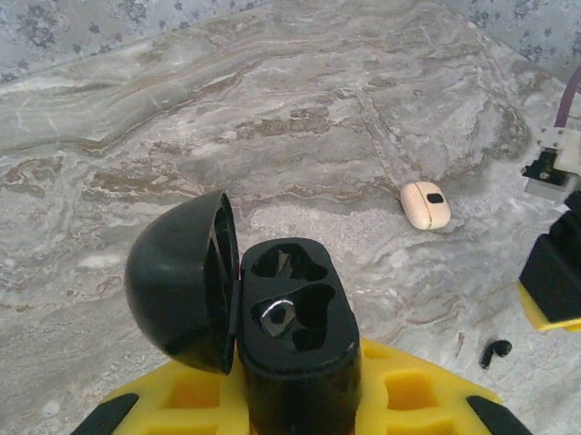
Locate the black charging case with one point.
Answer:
(296, 322)

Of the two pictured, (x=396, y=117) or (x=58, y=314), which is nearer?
(x=58, y=314)

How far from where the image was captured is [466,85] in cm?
52.6

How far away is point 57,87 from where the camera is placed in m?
0.421

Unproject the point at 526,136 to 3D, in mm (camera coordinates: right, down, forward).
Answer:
(314, -107, 484)

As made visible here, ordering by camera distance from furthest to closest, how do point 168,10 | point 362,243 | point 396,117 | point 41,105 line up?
1. point 168,10
2. point 396,117
3. point 41,105
4. point 362,243

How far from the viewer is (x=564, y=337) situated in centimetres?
33.9

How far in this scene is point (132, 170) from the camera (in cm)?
37.4

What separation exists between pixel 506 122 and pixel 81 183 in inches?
20.54

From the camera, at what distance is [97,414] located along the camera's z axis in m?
0.059

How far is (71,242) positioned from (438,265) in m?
0.342

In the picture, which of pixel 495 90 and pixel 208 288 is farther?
pixel 495 90

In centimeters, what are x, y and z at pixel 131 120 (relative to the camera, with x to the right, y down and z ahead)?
(-17.6, -10.8, 41.0)

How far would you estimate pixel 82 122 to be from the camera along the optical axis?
39.9 centimetres

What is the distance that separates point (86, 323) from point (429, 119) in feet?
1.449

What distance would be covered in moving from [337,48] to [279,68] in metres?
0.102

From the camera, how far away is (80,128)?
39.4cm

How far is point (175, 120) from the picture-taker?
0.418 metres
